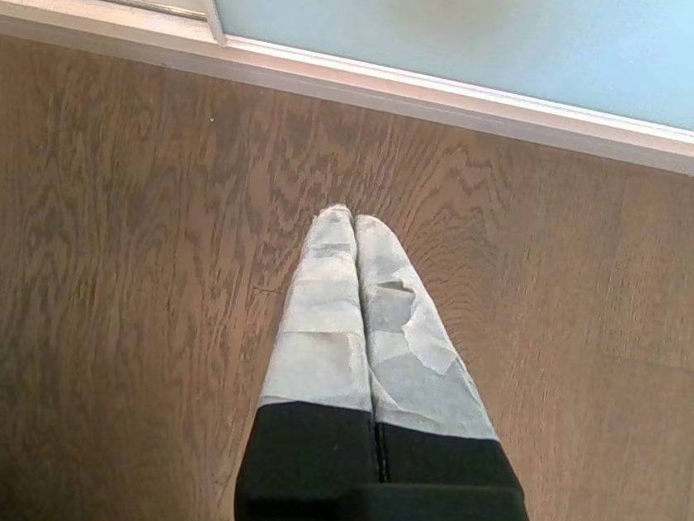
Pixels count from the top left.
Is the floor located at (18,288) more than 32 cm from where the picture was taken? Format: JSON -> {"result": true}
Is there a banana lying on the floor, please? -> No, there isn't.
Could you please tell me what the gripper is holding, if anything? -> The gripper isn't holding anything.
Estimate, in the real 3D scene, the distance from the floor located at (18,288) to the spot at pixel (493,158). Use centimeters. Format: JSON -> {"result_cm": 53.4}
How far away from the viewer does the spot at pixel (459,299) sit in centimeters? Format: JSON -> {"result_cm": 58.8}
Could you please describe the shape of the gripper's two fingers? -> Long and tapered, with rounded tips
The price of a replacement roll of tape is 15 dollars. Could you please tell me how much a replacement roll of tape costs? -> A replacement roll of tape costs 15 dollars.
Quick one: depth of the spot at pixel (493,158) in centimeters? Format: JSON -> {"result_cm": 59.3}
